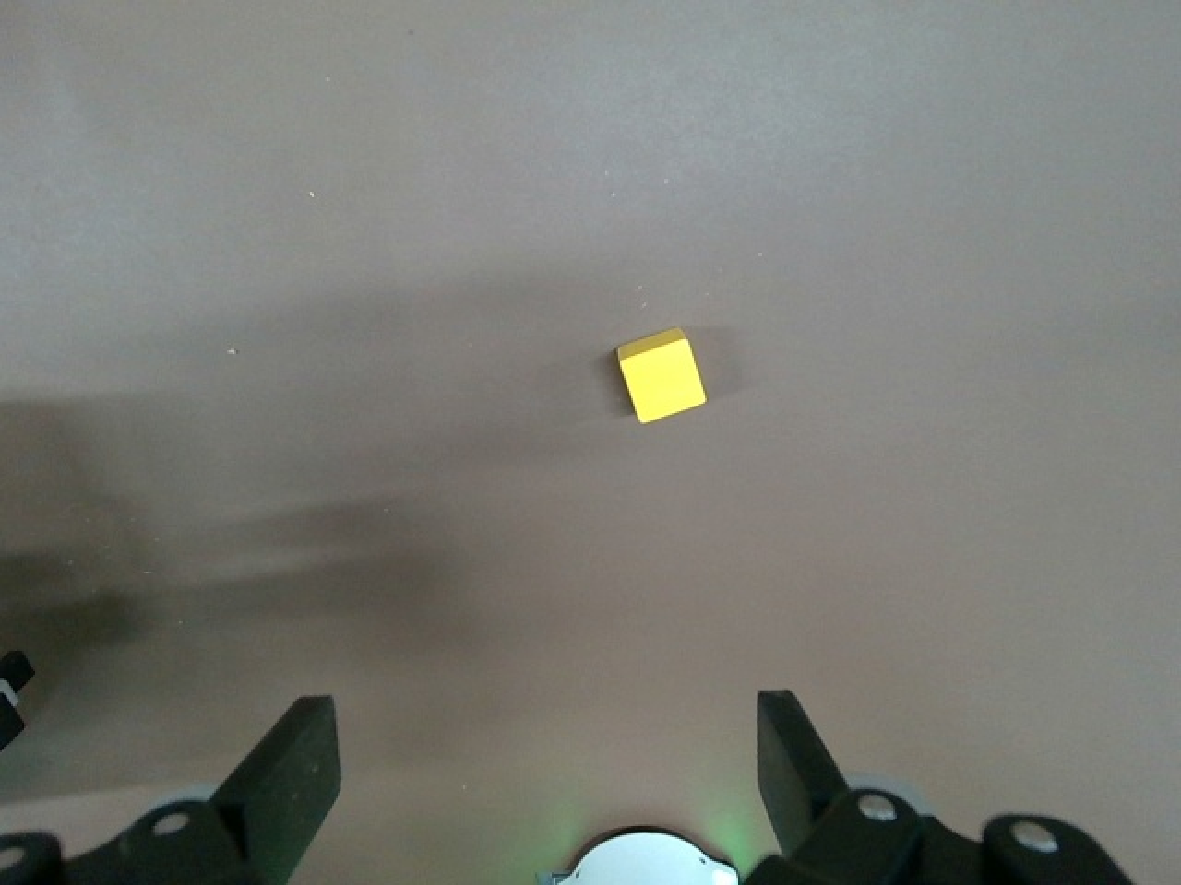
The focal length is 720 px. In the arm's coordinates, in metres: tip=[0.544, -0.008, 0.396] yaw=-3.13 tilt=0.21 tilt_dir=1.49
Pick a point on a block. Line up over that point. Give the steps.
Block: at (657, 364)
Where the gripper would land: (585, 355)
Error right in the image ≈ 0.051 m
Error up in the image ≈ 0.001 m
Image right, in the arm's axes = (cos(yaw), sin(yaw)) = (cos(-3.13), sin(-3.13)) = (-1.000, -0.012)
Image up, in the arm's axes = (-sin(yaw), cos(yaw)) = (0.012, -1.000)
Move = error right × image right + error up × image up = 0.051 × (-1.000, -0.012) + 0.001 × (0.012, -1.000) = (-0.051, -0.002) m
Target = tip + move = (0.544, -0.008) + (-0.051, -0.002) = (0.493, -0.010) m
Distance to move = √((-0.051)² + (-0.002)²) = 0.051 m
Lined up before moving (within 0.02 m)? 0.051 ≥ 0.02, so no
